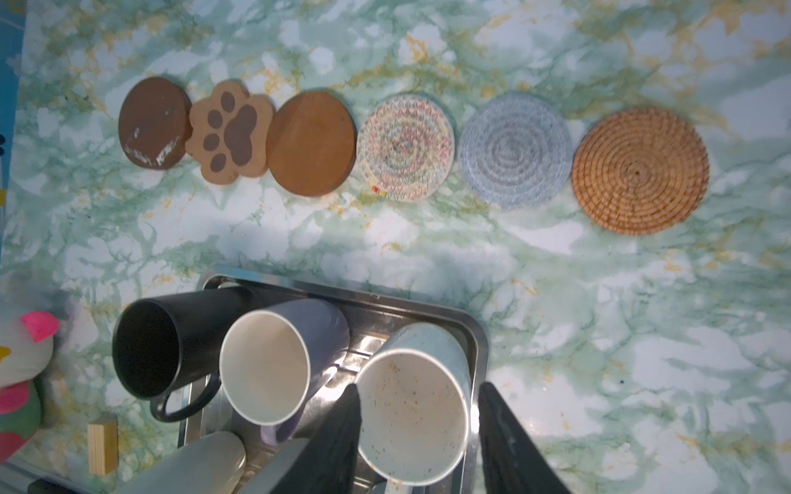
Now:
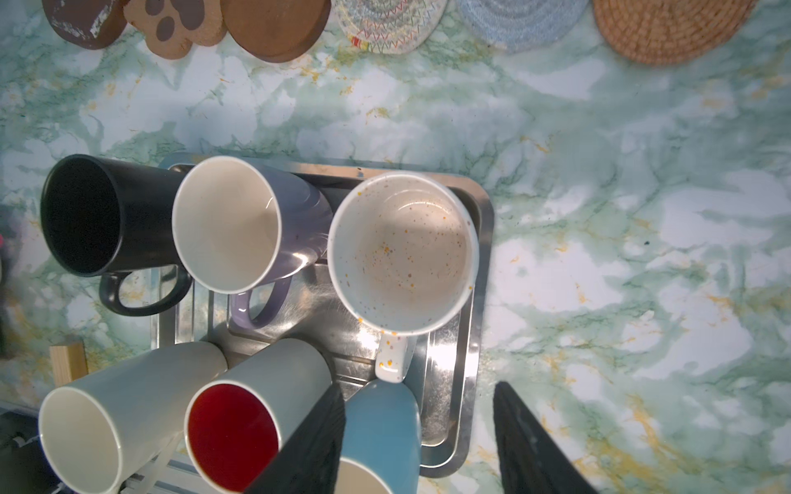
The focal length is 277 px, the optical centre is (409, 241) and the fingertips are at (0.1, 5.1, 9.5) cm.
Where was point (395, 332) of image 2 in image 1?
[400, 481]
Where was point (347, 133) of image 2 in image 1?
[365, 260]
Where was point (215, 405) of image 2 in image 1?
out of view
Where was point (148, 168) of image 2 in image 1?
[198, 296]
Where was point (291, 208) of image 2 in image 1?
[316, 337]
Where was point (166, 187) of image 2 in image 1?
[211, 309]
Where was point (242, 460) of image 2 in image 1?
out of view
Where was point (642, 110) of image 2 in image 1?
[614, 268]
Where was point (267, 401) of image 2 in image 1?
out of view
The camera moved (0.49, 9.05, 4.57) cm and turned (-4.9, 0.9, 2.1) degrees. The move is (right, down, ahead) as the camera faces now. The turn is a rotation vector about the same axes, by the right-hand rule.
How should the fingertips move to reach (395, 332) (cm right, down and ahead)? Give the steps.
Match in image 1: (400, 481)
Lens distortion: small, but non-square pixels can throw off triangulation
Depth ≈ 16.2 cm
Right of the camera ≈ -0.9 cm
Down from the camera ≈ 5.0 cm
From the fingertips = (right, down, depth) − fingertips = (-0.9, 5.0, 16.2) − (0.1, 5.1, 9.5) = (-1.0, -0.1, 6.7) cm
Between the fingers? no
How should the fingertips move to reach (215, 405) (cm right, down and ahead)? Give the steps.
Match in image 1: out of view, so can't triangulate
Depth ≈ 22.2 cm
Right of the camera ≈ -15.7 cm
Down from the camera ≈ 12.3 cm
From the fingertips = (right, down, depth) − fingertips = (-15.7, 12.3, 22.2) − (0.1, 5.1, 9.5) = (-15.8, 7.2, 12.7) cm
Between the fingers? no
